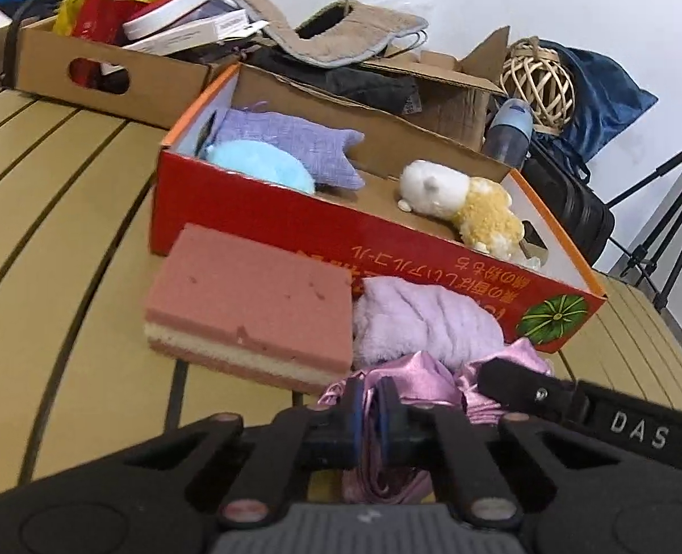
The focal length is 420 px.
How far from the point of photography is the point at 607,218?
731 millimetres

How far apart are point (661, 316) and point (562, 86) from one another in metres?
1.943

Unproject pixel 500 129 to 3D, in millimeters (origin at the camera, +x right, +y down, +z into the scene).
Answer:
(248, -234, 608)

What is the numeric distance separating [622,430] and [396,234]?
0.163m

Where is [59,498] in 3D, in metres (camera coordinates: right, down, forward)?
(-0.049, 0.037, 0.053)

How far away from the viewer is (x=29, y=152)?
276 mm

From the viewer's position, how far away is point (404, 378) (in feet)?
0.516

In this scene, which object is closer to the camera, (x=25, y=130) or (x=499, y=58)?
(x=25, y=130)

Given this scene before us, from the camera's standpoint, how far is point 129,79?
1.127 feet

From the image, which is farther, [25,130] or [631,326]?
[631,326]

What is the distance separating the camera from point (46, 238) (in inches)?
8.48

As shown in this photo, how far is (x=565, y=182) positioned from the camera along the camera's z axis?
1.670 ft

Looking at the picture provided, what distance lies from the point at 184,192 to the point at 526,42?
888mm

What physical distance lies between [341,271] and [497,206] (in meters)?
0.209

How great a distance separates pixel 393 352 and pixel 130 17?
398 millimetres

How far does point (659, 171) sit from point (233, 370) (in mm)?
1107

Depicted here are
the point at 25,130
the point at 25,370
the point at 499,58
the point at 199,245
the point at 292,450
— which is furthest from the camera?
the point at 499,58

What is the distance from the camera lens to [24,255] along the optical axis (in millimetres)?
199

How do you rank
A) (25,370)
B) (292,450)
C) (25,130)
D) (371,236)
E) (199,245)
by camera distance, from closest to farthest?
1. (292,450)
2. (25,370)
3. (199,245)
4. (371,236)
5. (25,130)

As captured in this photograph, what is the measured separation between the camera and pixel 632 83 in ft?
2.373

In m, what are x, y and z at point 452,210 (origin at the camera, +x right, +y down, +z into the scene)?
(0.107, -0.065, 0.399)

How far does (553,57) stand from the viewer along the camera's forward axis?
750 mm
